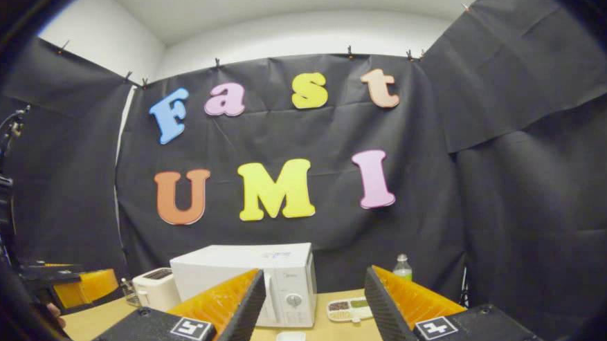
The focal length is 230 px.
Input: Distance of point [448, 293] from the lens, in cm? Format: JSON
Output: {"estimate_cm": 78.6}
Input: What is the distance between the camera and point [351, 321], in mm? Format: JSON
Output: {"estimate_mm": 513}
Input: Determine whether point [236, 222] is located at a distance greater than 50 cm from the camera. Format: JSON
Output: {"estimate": true}
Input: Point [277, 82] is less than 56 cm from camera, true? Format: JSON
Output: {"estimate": false}
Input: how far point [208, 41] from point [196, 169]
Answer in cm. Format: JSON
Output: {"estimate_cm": 155.5}
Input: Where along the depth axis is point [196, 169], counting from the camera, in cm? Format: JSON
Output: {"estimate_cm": 102.8}
